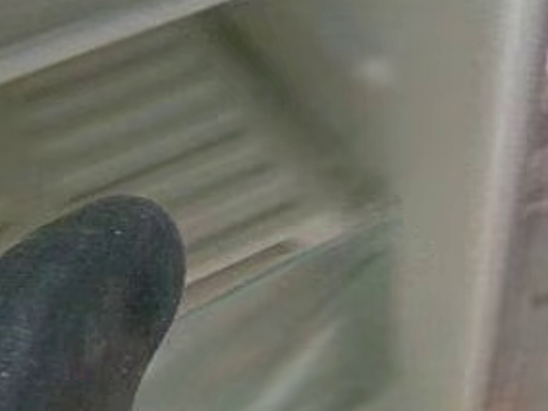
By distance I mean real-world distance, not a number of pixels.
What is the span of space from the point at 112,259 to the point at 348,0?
355mm

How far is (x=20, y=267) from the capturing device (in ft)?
0.25

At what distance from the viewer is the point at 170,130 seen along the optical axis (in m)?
0.55

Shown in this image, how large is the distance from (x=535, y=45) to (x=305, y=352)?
33.0 centimetres

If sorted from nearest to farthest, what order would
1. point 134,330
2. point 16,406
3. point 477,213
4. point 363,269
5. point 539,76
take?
point 16,406 → point 134,330 → point 539,76 → point 477,213 → point 363,269

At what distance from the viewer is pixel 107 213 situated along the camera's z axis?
0.09 metres

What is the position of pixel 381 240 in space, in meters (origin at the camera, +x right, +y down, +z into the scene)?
(0.071, 0.023, 0.515)

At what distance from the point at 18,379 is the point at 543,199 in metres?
0.32

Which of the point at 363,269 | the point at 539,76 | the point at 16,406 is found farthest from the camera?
the point at 363,269

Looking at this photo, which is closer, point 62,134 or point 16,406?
point 16,406

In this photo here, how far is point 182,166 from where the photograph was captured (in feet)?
1.70

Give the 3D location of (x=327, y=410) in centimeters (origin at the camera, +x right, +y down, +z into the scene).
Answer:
(4.4, 16.7, 64.2)

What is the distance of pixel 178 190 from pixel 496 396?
24.3 centimetres

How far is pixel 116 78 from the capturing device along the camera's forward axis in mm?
594

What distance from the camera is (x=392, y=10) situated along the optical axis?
1.250ft

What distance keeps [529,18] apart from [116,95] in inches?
14.07

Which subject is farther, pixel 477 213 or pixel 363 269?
pixel 363 269

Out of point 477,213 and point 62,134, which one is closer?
point 477,213

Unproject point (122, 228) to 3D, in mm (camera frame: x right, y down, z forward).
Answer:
(-17, 3, 89)

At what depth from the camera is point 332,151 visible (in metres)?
0.52

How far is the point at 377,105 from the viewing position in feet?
1.46

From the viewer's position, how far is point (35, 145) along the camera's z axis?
1.821 feet

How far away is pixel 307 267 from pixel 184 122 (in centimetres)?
13.8
